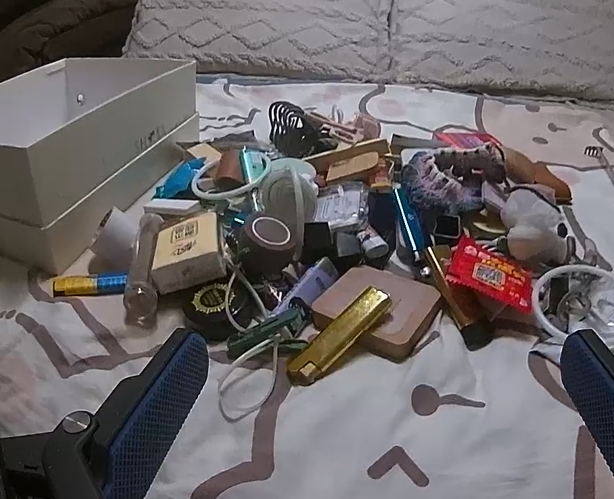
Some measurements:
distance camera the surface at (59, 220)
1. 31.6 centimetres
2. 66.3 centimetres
1.
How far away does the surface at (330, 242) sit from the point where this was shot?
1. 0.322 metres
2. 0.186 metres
1.
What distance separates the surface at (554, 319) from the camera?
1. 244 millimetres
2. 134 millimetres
1.
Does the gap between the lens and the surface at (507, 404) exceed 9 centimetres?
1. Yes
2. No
1.
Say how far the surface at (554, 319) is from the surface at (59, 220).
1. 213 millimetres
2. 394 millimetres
2.
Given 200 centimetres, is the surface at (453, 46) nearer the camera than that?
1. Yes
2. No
1.
